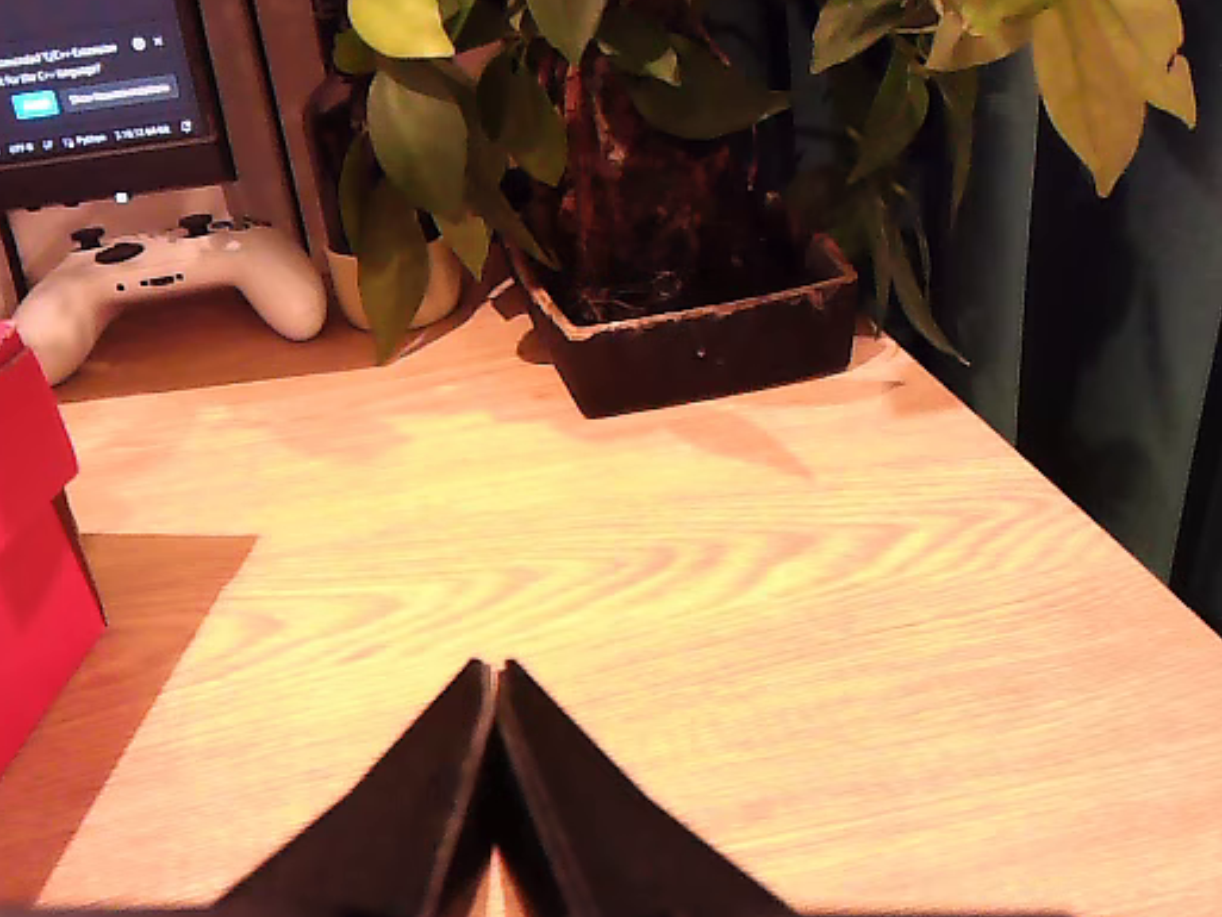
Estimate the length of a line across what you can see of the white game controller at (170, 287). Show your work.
Actual size ≈ 14.7 cm
Edges: (14, 316), (309, 263)
Size in the image = sqrt((309 - 14)^2 + (316 - 263)^2) = 300 px
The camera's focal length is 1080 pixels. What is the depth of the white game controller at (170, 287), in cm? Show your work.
Depth = focal length * actual size / size in the image = 1080 * 14.7 / 300 = 52.9 cm
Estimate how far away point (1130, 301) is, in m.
0.580
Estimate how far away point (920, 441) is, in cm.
39.8
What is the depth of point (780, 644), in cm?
31.8
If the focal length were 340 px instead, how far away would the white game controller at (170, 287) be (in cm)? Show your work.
Depth = focal length * actual size / size in the image = 340 * 14.7 / 300 = 16.7 cm
